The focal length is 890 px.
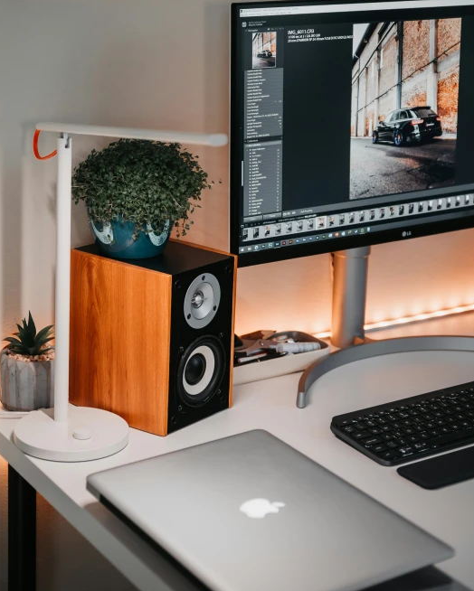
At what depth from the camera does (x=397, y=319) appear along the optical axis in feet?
6.05

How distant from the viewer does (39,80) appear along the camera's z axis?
1.31 m

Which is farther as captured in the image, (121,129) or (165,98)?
(165,98)

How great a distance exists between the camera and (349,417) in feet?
4.16

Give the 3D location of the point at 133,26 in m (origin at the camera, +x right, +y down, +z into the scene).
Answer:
(-0.16, -0.42, 1.37)

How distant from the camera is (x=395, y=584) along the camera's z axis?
3.00ft

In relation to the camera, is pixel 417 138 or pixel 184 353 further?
pixel 417 138

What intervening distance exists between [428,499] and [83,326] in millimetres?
547

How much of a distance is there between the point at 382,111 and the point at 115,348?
571mm

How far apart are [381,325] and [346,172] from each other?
0.48 metres

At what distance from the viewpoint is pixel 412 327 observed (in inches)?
69.4

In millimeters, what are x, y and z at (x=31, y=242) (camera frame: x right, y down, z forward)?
(-315, -81, 1365)

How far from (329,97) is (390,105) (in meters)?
0.12

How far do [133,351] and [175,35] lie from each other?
0.52 meters

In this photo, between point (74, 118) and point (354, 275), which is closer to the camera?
point (74, 118)

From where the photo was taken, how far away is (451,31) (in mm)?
1471

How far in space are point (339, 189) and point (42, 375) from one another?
54 centimetres

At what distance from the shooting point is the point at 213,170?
1502mm

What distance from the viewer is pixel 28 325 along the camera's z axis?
1.32 m

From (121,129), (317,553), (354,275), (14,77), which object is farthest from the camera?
(354,275)

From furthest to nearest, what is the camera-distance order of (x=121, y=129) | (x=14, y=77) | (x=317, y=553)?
(x=14, y=77) → (x=121, y=129) → (x=317, y=553)

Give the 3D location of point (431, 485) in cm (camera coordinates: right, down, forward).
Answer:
(24, 24, 111)

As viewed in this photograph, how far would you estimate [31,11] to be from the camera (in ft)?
4.19
